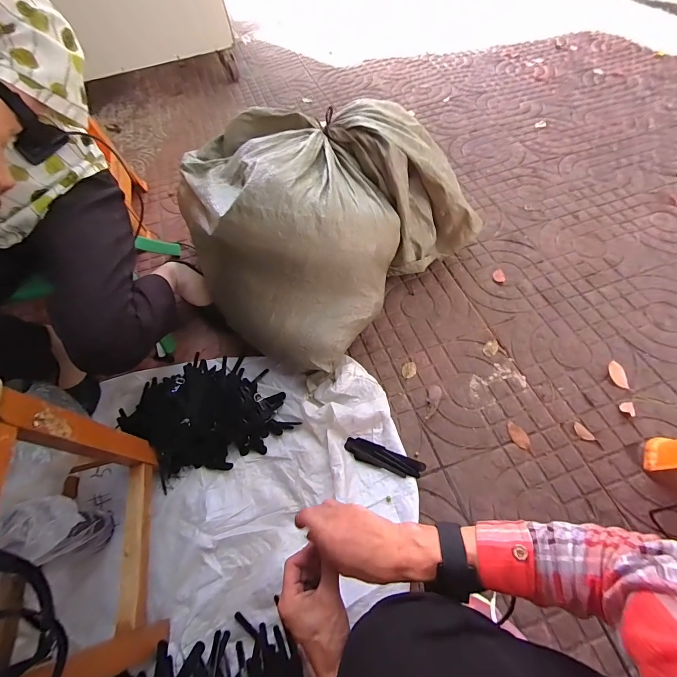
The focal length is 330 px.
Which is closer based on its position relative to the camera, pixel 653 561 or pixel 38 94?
pixel 653 561

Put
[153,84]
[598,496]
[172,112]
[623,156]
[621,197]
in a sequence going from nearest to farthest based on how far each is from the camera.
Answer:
[598,496], [621,197], [623,156], [172,112], [153,84]

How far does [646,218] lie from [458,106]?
795 mm

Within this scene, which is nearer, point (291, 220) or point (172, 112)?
point (291, 220)

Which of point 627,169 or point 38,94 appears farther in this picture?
point 627,169

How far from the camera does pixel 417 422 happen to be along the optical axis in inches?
27.19

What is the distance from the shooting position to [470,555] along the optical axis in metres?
0.317

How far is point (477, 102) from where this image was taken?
4.298 ft

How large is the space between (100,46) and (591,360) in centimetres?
221.4

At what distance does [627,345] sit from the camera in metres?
0.730

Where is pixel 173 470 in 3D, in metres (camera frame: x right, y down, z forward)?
(-0.319, 0.256, 0.643)

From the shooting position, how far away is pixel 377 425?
0.675 metres

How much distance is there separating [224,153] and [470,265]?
689 millimetres

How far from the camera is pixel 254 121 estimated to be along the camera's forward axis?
787mm

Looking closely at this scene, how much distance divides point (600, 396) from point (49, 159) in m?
1.123

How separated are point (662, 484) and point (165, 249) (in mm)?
1248

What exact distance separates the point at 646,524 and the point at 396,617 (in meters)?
0.541

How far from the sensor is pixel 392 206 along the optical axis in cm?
74.9

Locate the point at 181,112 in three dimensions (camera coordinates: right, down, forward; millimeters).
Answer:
(-731, -1054, 1548)

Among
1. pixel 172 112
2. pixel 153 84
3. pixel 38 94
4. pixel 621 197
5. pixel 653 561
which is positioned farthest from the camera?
pixel 153 84

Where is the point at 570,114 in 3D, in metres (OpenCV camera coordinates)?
(0.864, -0.832, 1.234)

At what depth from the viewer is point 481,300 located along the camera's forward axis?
82.0 centimetres

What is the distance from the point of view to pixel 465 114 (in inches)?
49.90
